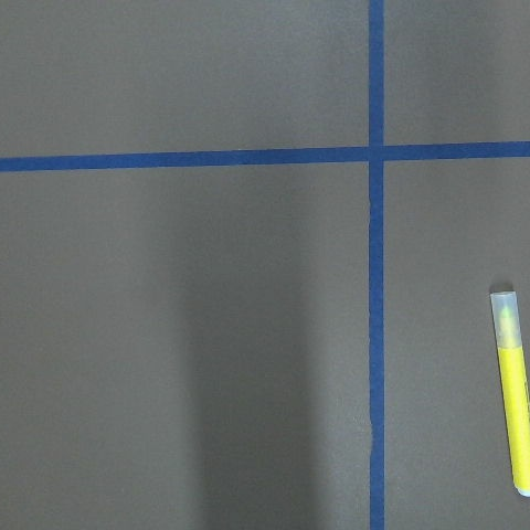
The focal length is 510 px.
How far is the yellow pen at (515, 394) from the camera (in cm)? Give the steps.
Actual span ≈ 13.4 cm
Opposite edges: (503, 293), (528, 495)
Span in pixels = sqrt((528 - 503)^2 + (495 - 293)^2) = 204 px
Depth = focal length * actual span / span in pixels = 510 * 13.4 / 204 = 33.5 cm
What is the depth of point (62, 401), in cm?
37.6
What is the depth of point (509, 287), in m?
0.339
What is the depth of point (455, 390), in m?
0.345
